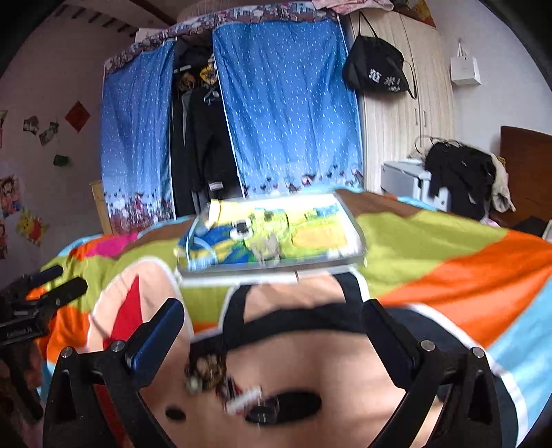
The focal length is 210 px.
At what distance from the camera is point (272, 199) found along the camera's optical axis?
547 mm

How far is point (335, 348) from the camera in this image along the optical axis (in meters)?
0.261

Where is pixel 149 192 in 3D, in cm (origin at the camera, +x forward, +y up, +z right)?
(111.4, 29.0, -74.8)

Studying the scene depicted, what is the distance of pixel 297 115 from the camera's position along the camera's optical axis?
2.993 feet

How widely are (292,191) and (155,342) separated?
105.5 centimetres

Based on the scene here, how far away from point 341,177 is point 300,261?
777mm

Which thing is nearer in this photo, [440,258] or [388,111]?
[440,258]

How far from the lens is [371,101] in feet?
2.799

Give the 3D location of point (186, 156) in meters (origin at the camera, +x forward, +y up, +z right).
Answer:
(1.032, 0.458, -0.473)

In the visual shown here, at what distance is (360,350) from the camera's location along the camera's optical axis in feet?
0.813

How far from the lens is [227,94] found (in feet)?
2.834

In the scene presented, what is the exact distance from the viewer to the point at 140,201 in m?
1.145

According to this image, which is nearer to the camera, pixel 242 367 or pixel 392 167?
pixel 242 367

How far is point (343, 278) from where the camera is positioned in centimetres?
35.0

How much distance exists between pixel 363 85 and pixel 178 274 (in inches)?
42.89

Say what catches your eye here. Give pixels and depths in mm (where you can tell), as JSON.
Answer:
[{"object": "jewelry", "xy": [221, 379], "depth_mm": 262}, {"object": "black bag", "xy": [376, 69]}]

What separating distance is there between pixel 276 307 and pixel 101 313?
0.382 metres

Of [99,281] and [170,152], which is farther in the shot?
[170,152]
